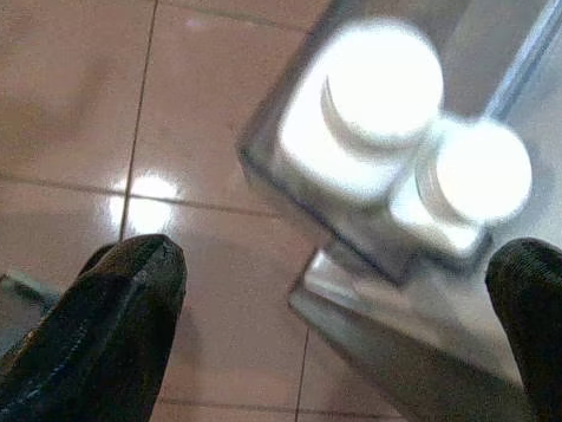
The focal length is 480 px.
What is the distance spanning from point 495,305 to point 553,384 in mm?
25

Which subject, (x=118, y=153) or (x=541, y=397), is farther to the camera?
(x=118, y=153)

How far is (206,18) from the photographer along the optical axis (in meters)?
0.688

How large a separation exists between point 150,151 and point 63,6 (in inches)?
8.92

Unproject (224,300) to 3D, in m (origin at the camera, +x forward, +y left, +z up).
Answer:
(0.671, 0.079, -0.126)

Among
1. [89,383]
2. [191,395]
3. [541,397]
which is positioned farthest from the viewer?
[191,395]

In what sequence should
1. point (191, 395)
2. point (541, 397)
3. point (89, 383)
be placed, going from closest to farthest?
point (89, 383), point (541, 397), point (191, 395)

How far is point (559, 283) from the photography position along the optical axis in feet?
0.249

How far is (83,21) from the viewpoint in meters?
0.673

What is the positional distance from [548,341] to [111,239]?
2.123 ft

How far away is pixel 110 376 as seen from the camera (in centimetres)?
6.6

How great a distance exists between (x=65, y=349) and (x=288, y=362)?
25.46 inches

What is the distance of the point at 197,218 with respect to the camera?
26.49 inches

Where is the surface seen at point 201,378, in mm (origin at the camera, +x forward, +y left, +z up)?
(664, 111, -234)

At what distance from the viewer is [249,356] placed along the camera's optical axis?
67.2 cm

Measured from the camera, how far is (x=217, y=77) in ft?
2.247

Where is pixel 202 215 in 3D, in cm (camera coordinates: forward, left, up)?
(67.3, 11.0, -0.7)

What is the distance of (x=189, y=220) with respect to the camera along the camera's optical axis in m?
0.672

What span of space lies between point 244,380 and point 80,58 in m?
0.496

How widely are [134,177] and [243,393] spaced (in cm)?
33.6

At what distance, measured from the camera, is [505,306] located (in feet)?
0.309

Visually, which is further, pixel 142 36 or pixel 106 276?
pixel 142 36
